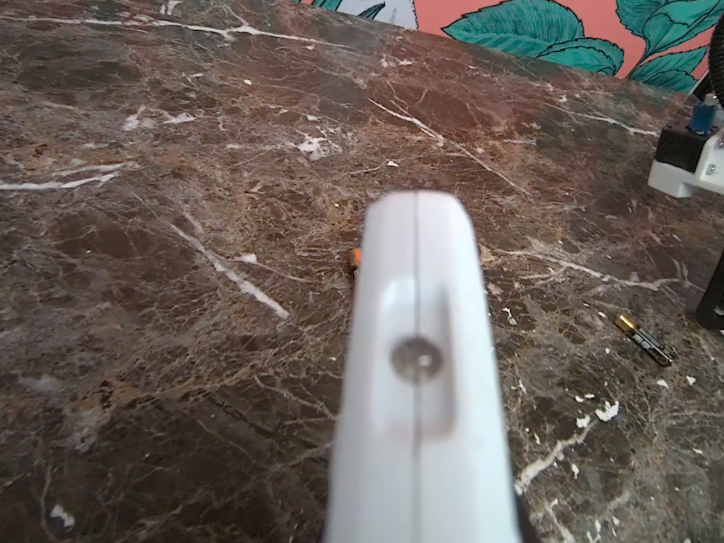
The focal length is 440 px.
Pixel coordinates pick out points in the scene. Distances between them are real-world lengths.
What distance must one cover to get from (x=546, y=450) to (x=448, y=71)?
15.35 inches

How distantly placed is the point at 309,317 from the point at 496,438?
189mm

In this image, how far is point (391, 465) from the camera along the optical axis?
67mm

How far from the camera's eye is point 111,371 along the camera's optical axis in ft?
0.711

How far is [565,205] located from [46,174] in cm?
37.5

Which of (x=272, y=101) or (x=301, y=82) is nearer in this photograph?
(x=272, y=101)

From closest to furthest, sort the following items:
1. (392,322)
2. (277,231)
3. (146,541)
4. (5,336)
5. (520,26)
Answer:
1. (392,322)
2. (146,541)
3. (5,336)
4. (277,231)
5. (520,26)

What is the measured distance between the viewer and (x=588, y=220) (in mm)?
374

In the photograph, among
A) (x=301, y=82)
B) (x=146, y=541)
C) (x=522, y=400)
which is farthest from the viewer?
(x=301, y=82)

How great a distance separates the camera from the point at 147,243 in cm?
25.7

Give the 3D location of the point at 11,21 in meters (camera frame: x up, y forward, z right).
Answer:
(0.171, 0.338, -0.251)

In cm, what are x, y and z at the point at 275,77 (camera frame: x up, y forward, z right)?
(16.0, 38.2, -7.3)

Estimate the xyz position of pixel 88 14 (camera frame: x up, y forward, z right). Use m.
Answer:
(0.195, 0.366, -0.217)

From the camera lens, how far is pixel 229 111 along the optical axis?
33.9 cm

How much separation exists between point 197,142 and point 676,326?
375 millimetres

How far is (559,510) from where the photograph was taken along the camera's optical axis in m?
0.073

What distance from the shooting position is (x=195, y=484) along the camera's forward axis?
0.654 ft

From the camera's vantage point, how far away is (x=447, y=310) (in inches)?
3.09

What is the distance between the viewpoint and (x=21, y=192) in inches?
10.18

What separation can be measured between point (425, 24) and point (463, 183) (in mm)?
319

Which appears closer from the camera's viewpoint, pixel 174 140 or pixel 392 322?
pixel 392 322

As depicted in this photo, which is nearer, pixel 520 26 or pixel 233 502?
pixel 233 502

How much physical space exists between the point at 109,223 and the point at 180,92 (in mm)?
129
